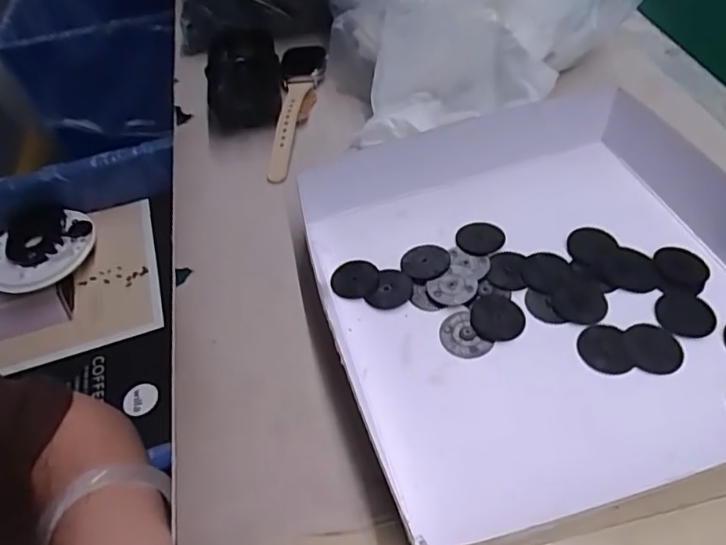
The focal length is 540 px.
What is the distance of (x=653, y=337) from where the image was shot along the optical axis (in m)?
0.262

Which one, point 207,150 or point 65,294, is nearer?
point 207,150

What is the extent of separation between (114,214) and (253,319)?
0.520 meters

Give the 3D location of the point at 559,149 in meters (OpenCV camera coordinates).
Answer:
(0.127, -0.079, 0.349)

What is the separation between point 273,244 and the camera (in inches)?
12.82

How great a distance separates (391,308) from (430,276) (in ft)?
0.093

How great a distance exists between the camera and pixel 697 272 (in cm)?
28.3

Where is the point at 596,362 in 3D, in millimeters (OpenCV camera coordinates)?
(110, 42, 256)

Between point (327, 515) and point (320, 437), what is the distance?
0.121 feet

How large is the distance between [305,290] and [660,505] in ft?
0.631

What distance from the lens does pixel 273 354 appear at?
28.7 cm

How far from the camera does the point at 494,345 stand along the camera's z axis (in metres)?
0.268

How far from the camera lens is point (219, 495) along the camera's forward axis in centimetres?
24.2

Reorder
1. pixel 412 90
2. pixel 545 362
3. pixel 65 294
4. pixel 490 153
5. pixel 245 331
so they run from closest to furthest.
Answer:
pixel 545 362 → pixel 245 331 → pixel 490 153 → pixel 412 90 → pixel 65 294

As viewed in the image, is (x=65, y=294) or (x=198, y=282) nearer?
(x=198, y=282)

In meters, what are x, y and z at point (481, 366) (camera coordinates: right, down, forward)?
(0.058, 0.046, 0.263)

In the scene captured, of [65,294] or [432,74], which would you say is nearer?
[432,74]

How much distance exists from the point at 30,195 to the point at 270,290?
0.518 meters

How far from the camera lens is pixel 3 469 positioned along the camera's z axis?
0.316 meters

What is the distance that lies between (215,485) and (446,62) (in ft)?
0.955

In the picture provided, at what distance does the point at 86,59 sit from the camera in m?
0.963

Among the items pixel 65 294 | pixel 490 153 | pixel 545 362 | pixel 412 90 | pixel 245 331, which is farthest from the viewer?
pixel 65 294

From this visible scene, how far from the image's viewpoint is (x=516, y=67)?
33.9cm
